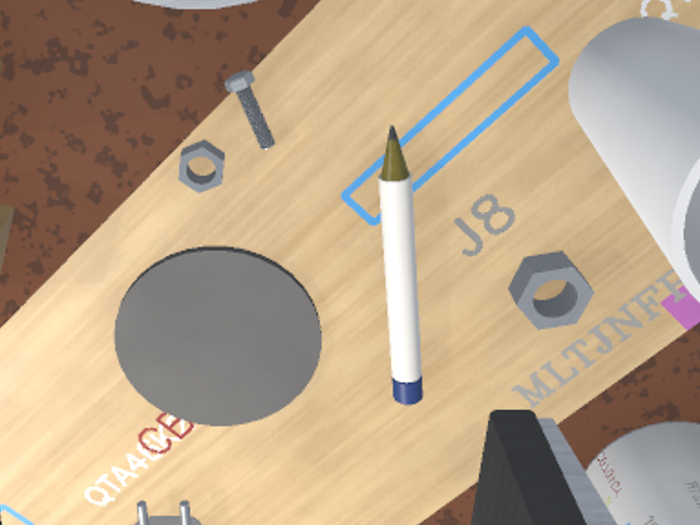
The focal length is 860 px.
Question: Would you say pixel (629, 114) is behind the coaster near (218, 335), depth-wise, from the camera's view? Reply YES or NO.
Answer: NO

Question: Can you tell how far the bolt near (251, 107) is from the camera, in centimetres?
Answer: around 30.2 centimetres

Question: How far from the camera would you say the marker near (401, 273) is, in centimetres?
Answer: around 33.3 centimetres

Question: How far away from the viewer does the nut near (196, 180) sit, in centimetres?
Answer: around 31.5 centimetres

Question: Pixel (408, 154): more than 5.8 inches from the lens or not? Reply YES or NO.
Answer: YES

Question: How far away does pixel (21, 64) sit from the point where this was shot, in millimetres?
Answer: around 294 millimetres

